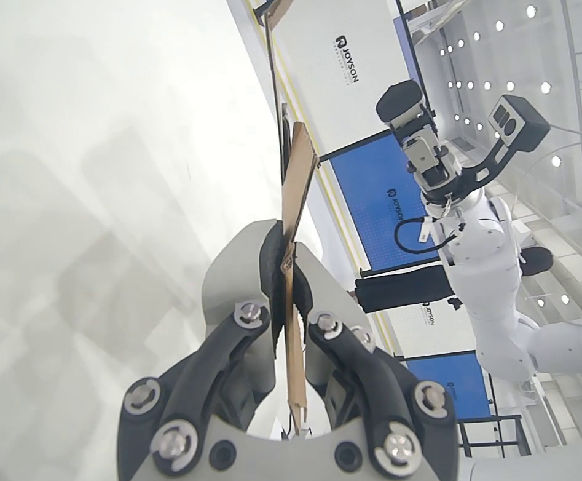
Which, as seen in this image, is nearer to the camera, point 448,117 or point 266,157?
point 266,157

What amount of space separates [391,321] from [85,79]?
13.149 ft

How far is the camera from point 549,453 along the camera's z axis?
12.51 inches

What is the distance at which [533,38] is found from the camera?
16.013ft

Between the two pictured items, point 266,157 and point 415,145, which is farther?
point 266,157

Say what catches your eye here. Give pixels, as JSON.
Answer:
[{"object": "carton", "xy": [294, 207]}]

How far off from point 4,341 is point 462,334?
419.2 centimetres

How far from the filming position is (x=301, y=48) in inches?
103.81

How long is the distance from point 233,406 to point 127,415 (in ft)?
0.089

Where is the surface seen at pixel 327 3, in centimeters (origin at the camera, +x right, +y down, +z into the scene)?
(30.0, -195.5, 240.2)

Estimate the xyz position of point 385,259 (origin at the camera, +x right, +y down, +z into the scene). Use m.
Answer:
(1.083, 0.224, 3.390)

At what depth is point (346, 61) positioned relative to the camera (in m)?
2.578

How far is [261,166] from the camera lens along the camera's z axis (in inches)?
19.69

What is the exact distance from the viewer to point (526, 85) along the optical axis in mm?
5463

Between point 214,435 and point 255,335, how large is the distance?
0.029 meters

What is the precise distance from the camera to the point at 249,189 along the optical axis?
1.445 ft

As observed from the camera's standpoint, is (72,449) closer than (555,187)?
Yes

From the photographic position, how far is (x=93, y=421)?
0.564ft
